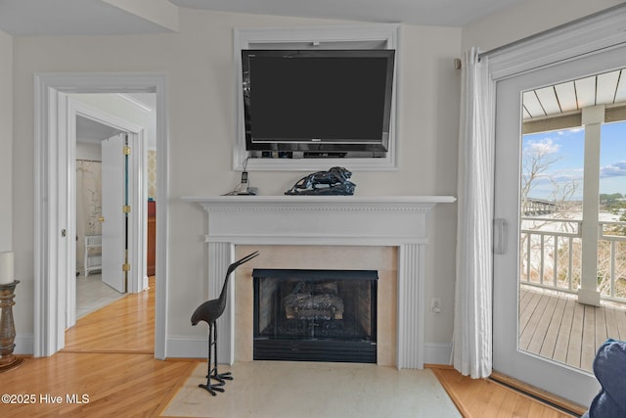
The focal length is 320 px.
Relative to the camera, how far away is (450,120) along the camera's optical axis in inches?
88.3

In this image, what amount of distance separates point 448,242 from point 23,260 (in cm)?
308

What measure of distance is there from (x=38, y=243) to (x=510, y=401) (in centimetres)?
328

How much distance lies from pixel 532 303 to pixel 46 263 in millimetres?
3357

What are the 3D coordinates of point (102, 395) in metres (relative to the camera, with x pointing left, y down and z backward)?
(1.24, 1.10, -1.90)

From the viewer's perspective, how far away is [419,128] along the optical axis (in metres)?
2.26

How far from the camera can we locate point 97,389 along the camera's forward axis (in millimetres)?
1967

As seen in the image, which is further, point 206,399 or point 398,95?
point 398,95

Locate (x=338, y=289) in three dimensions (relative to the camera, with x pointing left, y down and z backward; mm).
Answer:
(-189, 585, -2361)

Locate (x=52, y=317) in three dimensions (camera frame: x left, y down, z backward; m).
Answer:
(1.91, 0.80, -2.38)

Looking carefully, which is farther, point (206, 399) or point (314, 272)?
point (314, 272)

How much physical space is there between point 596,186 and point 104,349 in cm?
344

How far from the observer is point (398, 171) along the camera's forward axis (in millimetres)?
2268

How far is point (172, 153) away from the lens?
231cm

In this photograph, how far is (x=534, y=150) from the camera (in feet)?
6.70

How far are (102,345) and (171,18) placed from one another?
8.21 feet

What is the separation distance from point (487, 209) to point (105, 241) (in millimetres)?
4161

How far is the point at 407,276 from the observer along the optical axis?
7.25 feet

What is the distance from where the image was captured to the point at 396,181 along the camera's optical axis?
2273 mm

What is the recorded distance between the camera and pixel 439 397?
1895mm

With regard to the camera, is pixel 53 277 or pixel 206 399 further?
pixel 53 277
